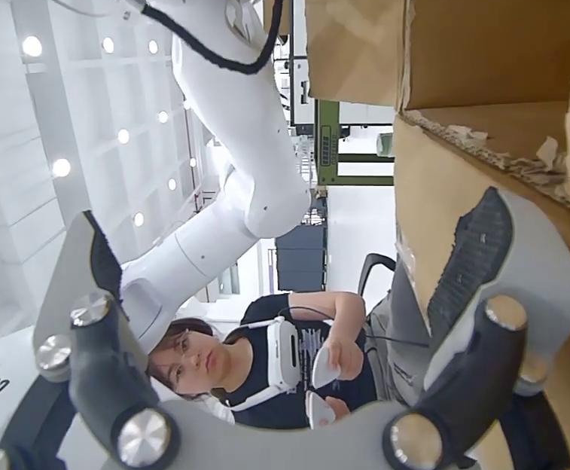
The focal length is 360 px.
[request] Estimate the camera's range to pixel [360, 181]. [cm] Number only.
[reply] 100
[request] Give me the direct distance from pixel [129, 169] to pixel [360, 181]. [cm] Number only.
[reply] 501
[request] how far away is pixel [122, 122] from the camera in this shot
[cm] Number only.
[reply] 501
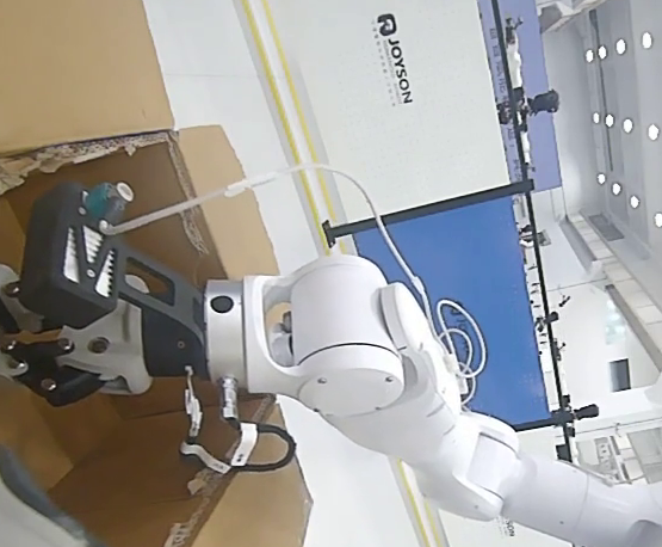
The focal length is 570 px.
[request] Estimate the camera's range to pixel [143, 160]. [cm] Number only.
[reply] 49
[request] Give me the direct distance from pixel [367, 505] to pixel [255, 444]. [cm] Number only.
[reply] 282
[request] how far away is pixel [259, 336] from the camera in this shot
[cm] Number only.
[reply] 38
